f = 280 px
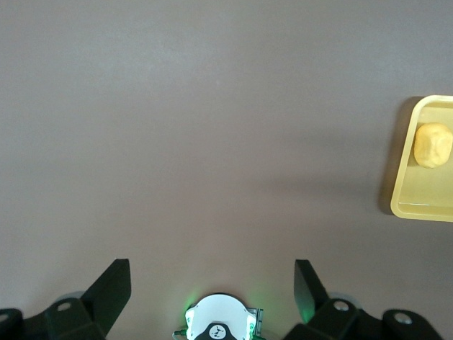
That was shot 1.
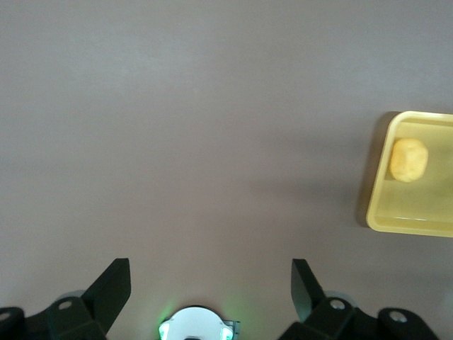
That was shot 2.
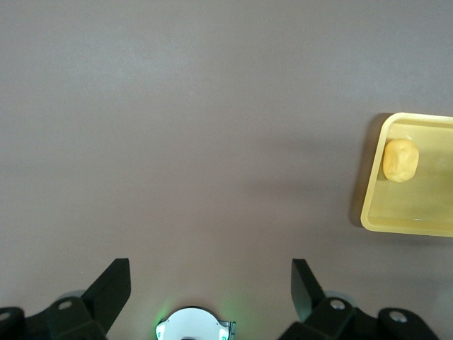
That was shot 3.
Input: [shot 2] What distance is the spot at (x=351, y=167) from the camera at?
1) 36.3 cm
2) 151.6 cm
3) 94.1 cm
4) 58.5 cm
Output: 4
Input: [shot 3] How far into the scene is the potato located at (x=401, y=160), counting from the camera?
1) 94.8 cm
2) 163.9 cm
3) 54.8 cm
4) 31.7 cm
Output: 3
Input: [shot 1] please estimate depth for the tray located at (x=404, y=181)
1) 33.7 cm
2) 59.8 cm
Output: 2
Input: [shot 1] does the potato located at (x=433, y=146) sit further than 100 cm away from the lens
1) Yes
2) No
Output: 2
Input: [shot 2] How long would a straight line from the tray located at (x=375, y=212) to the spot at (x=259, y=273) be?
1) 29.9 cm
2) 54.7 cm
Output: 1
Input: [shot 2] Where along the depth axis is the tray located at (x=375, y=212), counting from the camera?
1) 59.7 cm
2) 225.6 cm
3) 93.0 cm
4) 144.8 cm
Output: 1
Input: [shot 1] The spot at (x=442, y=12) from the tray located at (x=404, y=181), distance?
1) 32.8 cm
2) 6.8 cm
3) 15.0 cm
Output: 1
